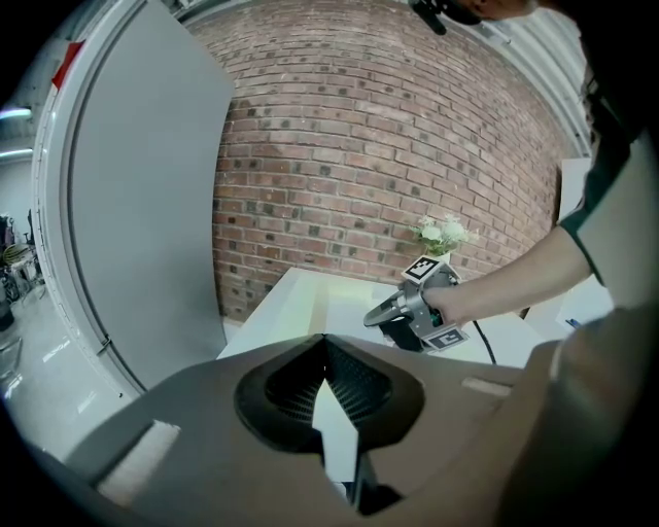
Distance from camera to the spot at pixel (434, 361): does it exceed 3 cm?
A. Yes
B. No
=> A
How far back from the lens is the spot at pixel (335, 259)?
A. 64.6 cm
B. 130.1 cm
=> A
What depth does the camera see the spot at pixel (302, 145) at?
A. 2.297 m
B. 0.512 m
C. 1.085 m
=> B
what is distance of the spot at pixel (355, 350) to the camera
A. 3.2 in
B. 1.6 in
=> A
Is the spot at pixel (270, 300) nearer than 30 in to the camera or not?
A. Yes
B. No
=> A
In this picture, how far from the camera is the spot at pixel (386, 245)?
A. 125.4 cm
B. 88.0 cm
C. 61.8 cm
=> C
